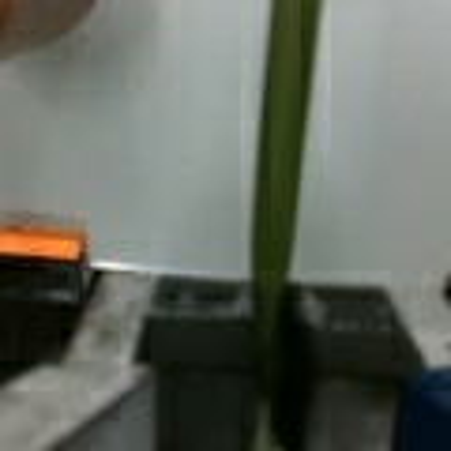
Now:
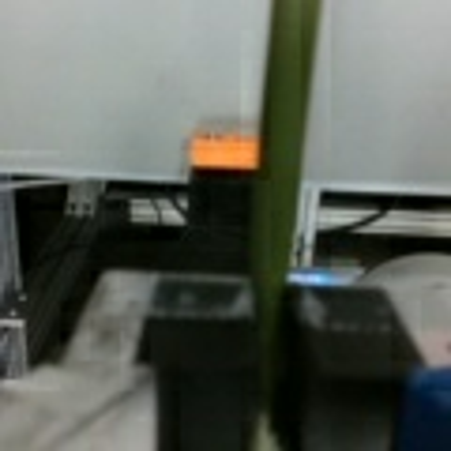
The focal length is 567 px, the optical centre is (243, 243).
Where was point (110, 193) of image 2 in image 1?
hidden
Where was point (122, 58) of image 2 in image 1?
out of view
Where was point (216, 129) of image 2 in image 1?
[17, 222]
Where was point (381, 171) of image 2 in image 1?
[154, 258]
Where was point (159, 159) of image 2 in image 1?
out of view
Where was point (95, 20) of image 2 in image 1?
out of view
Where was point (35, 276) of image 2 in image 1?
out of view
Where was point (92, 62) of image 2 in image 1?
out of view
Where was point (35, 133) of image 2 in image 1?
out of view
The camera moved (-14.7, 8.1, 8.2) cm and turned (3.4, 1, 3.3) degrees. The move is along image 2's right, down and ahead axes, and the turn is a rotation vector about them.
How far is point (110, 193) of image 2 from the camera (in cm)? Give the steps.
Match in image 1: hidden, so can't triangulate
Estimated depth ≈ 122.4 cm
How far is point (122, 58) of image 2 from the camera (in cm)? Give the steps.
Match in image 1: out of view, so can't triangulate
Estimated depth ≈ 29.6 cm
